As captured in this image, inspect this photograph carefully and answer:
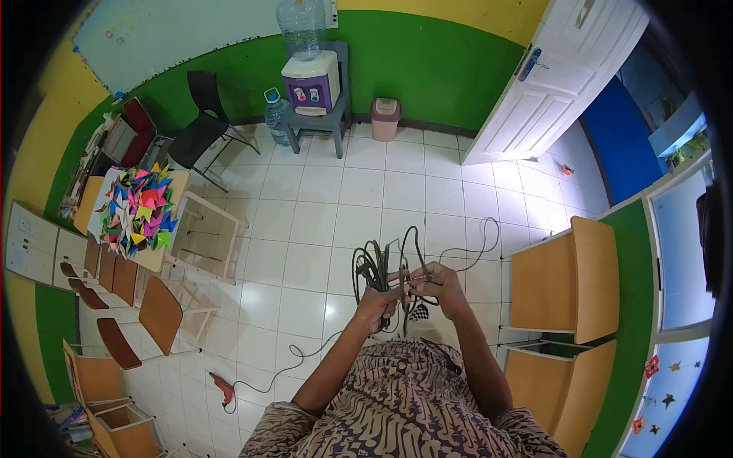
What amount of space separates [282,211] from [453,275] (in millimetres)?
1393

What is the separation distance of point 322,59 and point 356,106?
2.172ft

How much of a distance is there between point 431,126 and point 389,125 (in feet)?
1.506

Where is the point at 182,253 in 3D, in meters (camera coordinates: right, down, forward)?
(-1.389, 0.116, 1.409)

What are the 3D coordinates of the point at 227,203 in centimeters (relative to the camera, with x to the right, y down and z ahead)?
(-107.4, -27.9, 161.3)

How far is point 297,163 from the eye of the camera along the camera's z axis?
1.677m

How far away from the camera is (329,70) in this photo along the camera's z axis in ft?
3.490

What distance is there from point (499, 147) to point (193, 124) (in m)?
2.400

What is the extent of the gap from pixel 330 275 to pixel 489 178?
1.414 metres

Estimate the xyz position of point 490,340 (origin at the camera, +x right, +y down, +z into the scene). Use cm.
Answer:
(87.2, 69.7, 132.9)

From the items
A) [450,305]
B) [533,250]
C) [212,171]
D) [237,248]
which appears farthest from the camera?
[212,171]

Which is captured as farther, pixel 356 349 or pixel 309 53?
pixel 309 53

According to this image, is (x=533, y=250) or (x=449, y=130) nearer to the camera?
(x=533, y=250)

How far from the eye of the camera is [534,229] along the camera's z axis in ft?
5.028

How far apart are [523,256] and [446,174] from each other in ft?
2.868

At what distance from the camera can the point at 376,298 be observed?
467 mm

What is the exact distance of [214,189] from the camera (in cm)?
163.8

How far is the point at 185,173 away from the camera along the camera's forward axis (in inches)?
32.70

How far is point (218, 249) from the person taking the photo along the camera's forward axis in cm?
154.4

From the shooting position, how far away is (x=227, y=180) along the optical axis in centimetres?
166.4

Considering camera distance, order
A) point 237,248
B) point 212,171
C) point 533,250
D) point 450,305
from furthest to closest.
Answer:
point 212,171 → point 237,248 → point 533,250 → point 450,305

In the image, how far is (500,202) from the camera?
159.2cm

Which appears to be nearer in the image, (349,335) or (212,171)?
(349,335)
